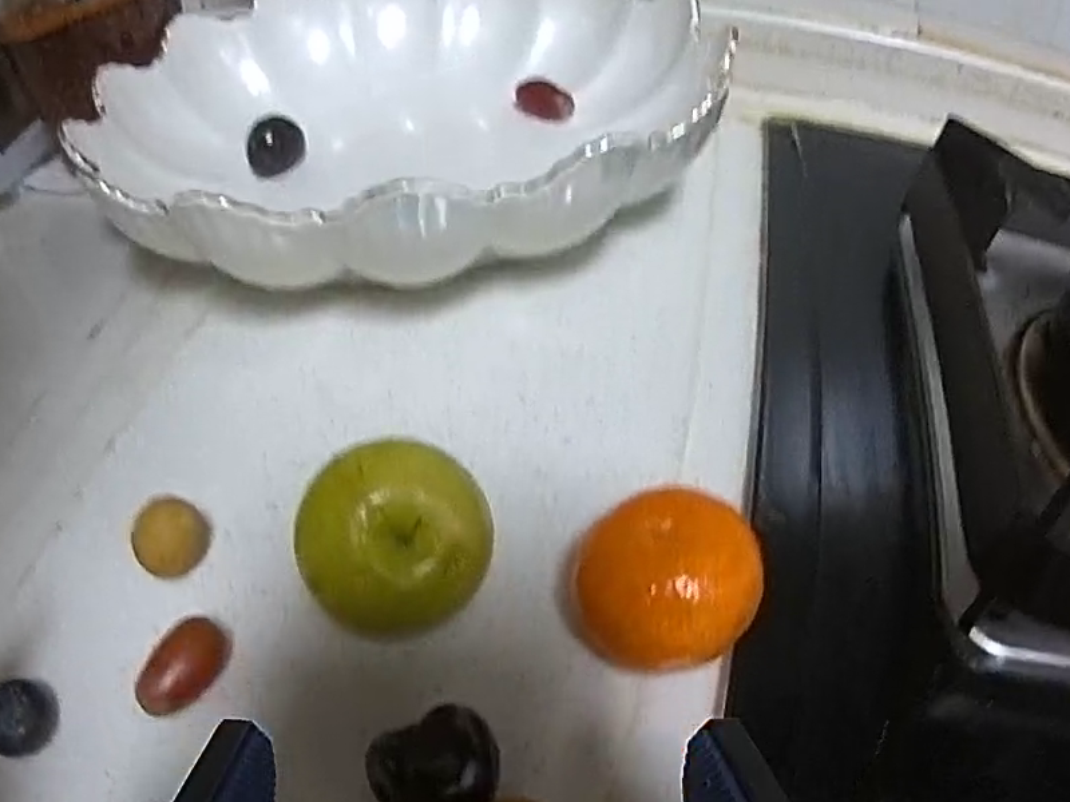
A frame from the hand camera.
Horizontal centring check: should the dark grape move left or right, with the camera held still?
right
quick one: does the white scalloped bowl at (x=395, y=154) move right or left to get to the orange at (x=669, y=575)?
right
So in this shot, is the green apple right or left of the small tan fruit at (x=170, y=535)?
right
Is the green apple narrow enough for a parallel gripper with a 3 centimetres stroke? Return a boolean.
false
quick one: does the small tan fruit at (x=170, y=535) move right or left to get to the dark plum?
right
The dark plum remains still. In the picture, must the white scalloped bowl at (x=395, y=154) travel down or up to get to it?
down
